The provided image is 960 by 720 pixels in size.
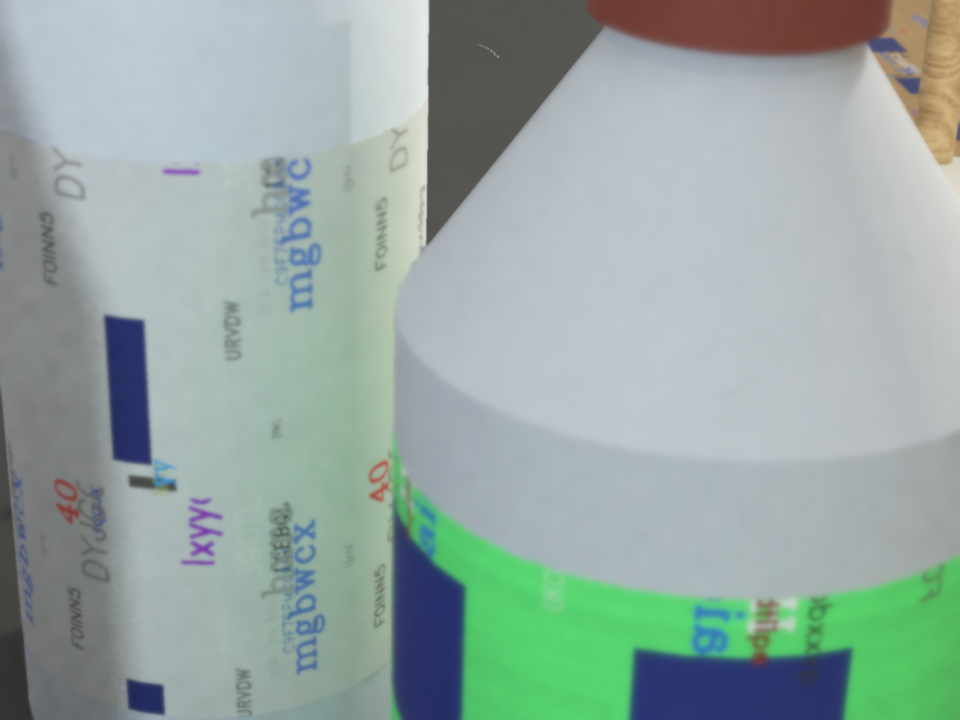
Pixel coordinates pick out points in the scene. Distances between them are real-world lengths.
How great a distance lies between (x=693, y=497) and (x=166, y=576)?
0.119 meters

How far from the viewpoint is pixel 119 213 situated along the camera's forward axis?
10.20 inches

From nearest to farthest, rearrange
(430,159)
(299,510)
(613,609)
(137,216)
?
(613,609) < (137,216) < (299,510) < (430,159)

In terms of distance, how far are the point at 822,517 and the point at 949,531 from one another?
0.016m

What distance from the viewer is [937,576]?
195 millimetres

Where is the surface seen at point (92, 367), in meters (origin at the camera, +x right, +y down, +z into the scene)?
(-0.052, 0.001, 0.271)

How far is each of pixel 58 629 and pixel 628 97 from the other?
145 mm

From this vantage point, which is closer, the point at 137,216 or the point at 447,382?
the point at 447,382

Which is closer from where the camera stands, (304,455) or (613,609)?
(613,609)

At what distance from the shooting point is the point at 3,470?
0.388 m

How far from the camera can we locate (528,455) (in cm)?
18.9

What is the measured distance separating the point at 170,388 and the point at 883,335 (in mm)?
115

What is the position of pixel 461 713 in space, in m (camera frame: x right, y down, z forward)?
(-0.002, 0.037, 0.208)

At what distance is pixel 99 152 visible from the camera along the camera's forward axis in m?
0.256

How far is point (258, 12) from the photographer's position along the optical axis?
250 mm

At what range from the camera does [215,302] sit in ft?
0.866

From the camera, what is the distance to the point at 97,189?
25.8cm

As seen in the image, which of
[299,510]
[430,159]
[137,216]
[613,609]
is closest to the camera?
[613,609]

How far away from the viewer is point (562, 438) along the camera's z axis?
186 millimetres

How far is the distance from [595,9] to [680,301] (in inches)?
1.20

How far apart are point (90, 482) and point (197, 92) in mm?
61

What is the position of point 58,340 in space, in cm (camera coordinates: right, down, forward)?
(-5.7, -0.3, 27.2)
